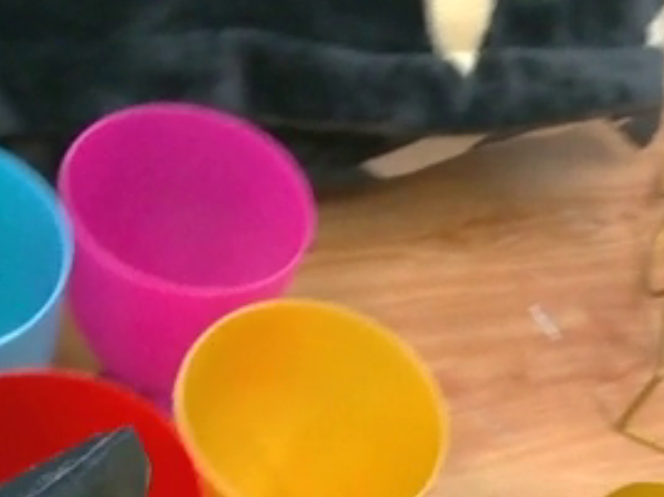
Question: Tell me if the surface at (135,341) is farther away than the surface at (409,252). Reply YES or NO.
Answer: NO.

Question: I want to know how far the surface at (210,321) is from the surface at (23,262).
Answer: Approx. 0.069 m.

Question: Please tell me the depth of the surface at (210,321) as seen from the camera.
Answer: Approx. 0.320 m.

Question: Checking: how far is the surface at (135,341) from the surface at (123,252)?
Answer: Approx. 0.058 m.

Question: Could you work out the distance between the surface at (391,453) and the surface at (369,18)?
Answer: Approx. 0.212 m.

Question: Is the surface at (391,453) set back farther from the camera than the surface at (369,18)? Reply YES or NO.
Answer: NO.

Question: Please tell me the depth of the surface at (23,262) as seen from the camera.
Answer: Approx. 0.338 m.

